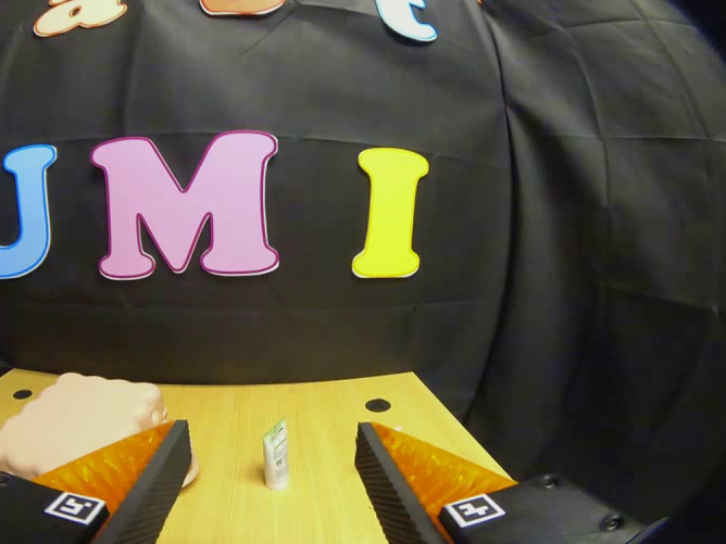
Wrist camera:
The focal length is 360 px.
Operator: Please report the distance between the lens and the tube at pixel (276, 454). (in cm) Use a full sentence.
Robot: The distance between the lens and the tube at pixel (276, 454) is 40.7 centimetres.
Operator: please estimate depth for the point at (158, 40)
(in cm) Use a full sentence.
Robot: The distance between the lens and the point at (158, 40) is 46.4 centimetres.
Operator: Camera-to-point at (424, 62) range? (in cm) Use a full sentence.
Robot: The depth at the point at (424, 62) is 73.2 centimetres.
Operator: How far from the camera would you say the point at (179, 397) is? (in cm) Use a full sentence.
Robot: From the viewpoint of this photo, the point at (179, 397) is 65.7 centimetres away.
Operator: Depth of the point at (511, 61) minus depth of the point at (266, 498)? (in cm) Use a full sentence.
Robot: The camera's distance to the point at (511, 61) is greater than its distance to the point at (266, 498) by 40.6 centimetres.
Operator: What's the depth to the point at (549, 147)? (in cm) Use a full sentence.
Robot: Measured from the camera, the point at (549, 147) is 79.3 centimetres away.
